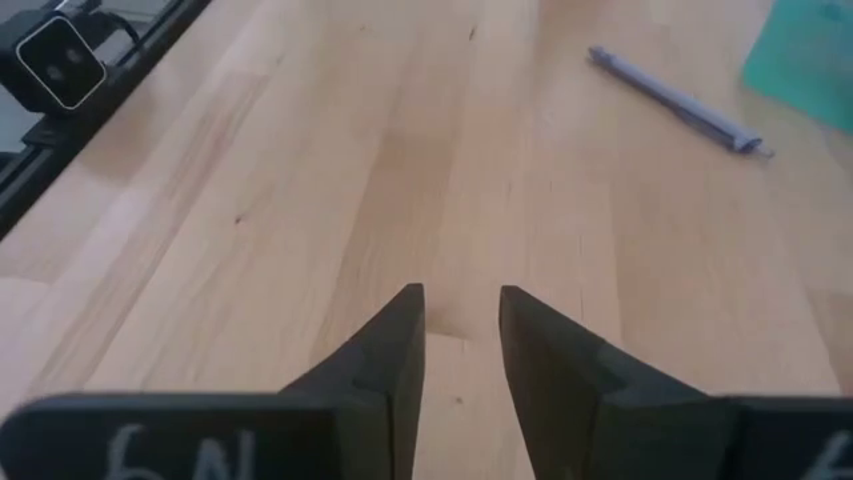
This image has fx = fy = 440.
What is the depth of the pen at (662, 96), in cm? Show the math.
Actual size ≈ 13.7 cm
Edges: (591, 57), (769, 156)
Size in the image = sqrt((769 - 591)^2 + (156 - 57)^2) = 204 px
Depth = focal length * actual size / size in the image = 440 * 13.7 / 204 = 29.5 cm
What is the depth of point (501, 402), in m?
0.187
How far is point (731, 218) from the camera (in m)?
0.244
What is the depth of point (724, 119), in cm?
27.7
